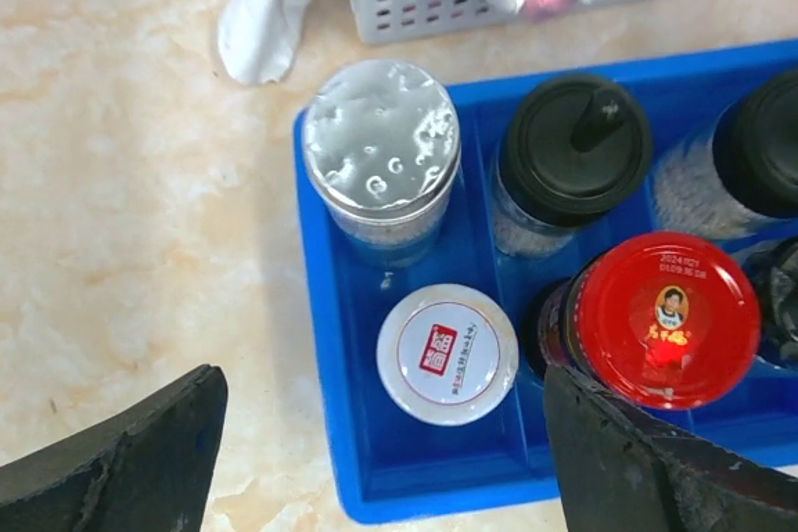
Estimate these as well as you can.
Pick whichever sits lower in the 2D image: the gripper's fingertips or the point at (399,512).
The point at (399,512) is lower in the 2D image.

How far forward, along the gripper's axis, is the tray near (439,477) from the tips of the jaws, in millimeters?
Estimated 47 millimeters.

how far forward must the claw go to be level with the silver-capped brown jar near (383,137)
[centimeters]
Looks like 10.0 centimeters.

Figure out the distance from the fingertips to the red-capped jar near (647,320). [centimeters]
Something like 11.9 centimeters.

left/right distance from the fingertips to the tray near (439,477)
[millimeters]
29 millimeters to the right, roughly.

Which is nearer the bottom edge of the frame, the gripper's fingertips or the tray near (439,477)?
The tray near (439,477) is closer to the bottom edge than the gripper's fingertips.

